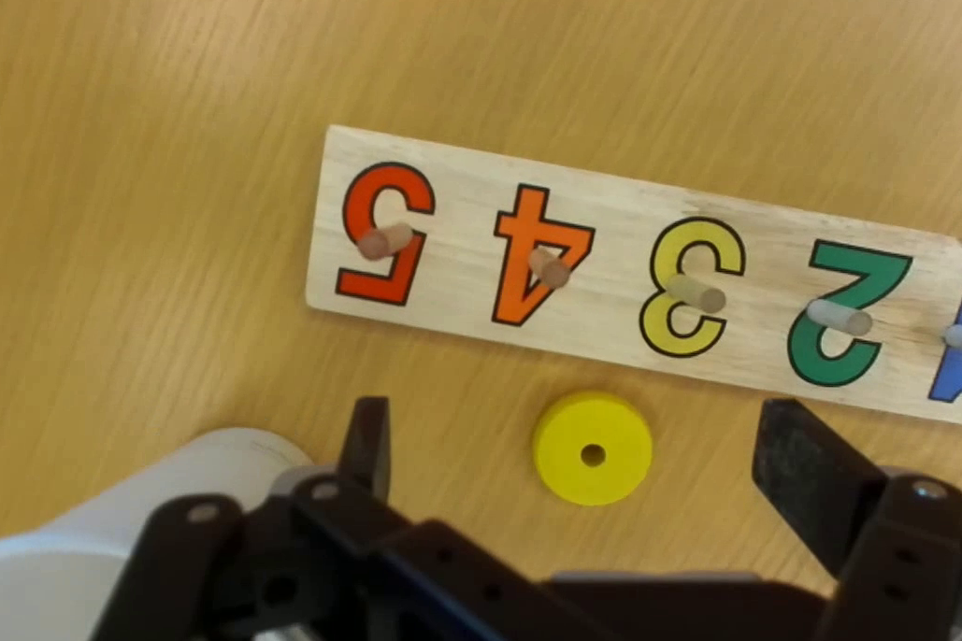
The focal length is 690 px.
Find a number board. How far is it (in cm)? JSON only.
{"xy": [620, 271], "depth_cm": 20.0}
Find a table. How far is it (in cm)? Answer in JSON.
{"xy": [79, 221], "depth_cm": 21.5}
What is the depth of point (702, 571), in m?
0.231
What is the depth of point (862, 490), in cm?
12.4
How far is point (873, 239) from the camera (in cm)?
19.5
